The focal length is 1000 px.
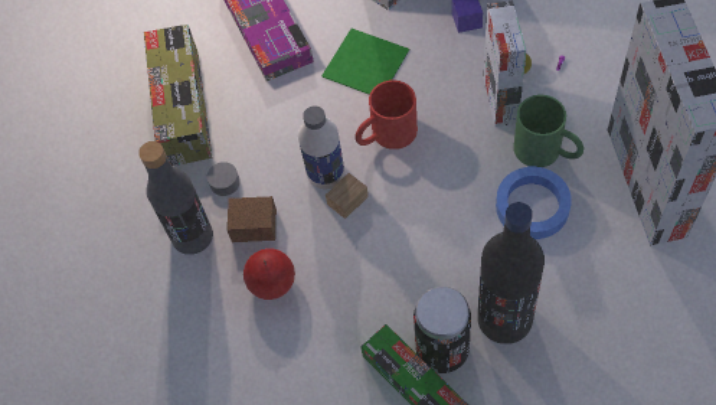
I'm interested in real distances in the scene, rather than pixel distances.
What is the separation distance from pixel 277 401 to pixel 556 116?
1.854ft

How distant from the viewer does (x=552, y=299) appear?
136.0 centimetres

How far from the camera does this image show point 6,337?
1398 millimetres

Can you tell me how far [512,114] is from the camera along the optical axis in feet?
4.84

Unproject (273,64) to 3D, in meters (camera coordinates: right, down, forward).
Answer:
(-0.131, -0.214, 1.546)

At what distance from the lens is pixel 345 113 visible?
1.53 m

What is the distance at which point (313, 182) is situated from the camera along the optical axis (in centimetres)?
146.6

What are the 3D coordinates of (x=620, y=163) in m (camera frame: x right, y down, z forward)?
(0.388, -0.057, 1.451)

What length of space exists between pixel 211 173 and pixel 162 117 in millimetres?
108

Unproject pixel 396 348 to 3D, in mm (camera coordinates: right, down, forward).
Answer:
(51, 190, 1304)

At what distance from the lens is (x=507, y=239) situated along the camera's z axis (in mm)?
1123

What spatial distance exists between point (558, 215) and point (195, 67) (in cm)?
59.0

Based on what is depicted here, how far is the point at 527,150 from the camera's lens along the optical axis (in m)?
1.43

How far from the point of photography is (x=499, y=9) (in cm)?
137.8

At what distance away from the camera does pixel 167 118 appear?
1.47 meters
